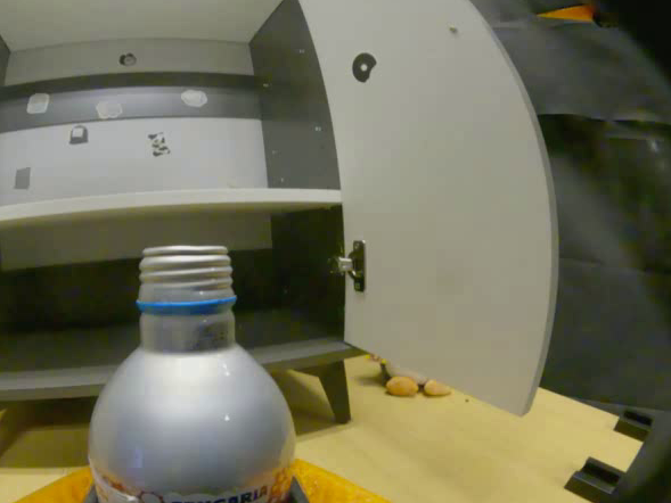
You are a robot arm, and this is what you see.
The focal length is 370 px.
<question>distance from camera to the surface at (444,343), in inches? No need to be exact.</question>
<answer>11 in</answer>
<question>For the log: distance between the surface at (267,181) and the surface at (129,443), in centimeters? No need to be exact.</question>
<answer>64 cm</answer>
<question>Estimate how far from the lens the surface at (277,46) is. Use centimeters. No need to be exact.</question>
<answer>55 cm</answer>
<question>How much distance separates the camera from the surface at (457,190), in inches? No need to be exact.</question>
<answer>11 in</answer>
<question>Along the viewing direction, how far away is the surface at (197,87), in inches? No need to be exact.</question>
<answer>23 in</answer>
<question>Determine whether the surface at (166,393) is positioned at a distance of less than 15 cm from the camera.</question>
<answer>yes</answer>
